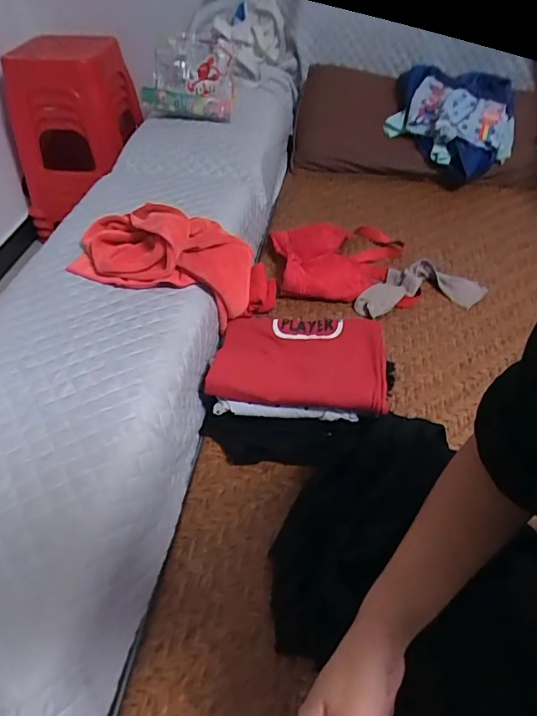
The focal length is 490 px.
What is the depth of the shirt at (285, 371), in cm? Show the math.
Edge pixels: (213, 358), (387, 367)
Real size ≈ 25.0 cm
Size in pixels = √((387 − 213)² + (367 − 358)²) = 174 px
Depth = focal length × real size ÷ size in pixels = 490 × 25.0 ÷ 174 = 70.4 cm
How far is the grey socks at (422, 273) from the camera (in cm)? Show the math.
Edge pixels: (354, 302), (487, 288)
Real size ≈ 25.4 cm
Size in pixels = √((487 − 354)² + (302 − 288)²) = 134 px
Depth = focal length × real size ÷ size in pixels = 490 × 25.4 ÷ 134 = 92.9 cm
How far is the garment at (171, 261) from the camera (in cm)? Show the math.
Edge pixels: (89, 228), (275, 303)
Real size ≈ 30.1 cm
Size in pixels = √((275 − 89)² + (303 − 228)²) = 201 px
Depth = focal length × real size ÷ size in pixels = 490 × 30.1 ÷ 201 = 73.4 cm
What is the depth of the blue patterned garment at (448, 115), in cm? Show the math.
Edge pixels: (383, 125), (514, 125)
Real size ≈ 32.5 cm
Size in pixels = 514 − 383 = 131 px
Depth = focal length × real size ÷ size in pixels = 490 × 32.5 ÷ 131 = 121.6 cm
